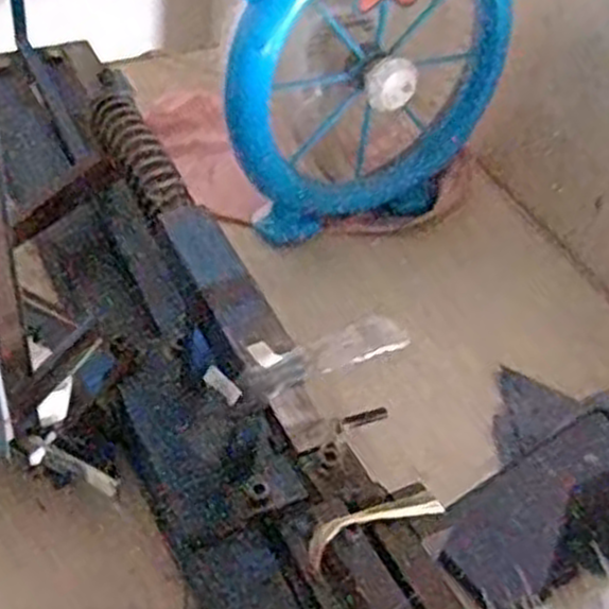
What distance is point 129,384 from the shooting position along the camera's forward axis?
1.699 feet

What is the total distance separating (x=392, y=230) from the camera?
0.735m

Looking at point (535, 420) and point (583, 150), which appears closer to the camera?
point (535, 420)

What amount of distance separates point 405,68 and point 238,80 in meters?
0.120

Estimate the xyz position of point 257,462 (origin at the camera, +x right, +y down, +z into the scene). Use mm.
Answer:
(-28, 91, 483)

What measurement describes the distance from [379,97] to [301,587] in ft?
1.205

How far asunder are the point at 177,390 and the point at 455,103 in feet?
1.202

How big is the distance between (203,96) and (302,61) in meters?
0.134

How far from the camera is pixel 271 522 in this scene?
0.470 m

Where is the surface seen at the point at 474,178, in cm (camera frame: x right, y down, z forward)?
(14.7, -10.9, 79.1)

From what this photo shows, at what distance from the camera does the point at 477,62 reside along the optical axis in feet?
2.337

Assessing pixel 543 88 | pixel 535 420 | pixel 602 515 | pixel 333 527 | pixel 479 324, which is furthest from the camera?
pixel 543 88

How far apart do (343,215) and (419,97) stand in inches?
5.42

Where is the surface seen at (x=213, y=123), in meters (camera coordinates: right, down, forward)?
(-0.086, -0.165, 0.799)

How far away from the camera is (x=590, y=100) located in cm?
71.5

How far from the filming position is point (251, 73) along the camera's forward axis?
636mm

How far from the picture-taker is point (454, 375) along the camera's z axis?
2.098 ft

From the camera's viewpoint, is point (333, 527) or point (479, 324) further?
point (479, 324)

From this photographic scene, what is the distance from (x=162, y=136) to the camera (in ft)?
2.590

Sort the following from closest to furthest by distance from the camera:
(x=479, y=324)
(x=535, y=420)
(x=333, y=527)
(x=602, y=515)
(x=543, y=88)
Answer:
1. (x=333, y=527)
2. (x=602, y=515)
3. (x=535, y=420)
4. (x=479, y=324)
5. (x=543, y=88)

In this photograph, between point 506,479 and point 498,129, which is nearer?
point 506,479

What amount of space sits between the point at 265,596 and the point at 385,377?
0.225m

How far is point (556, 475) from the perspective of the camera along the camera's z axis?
0.560m
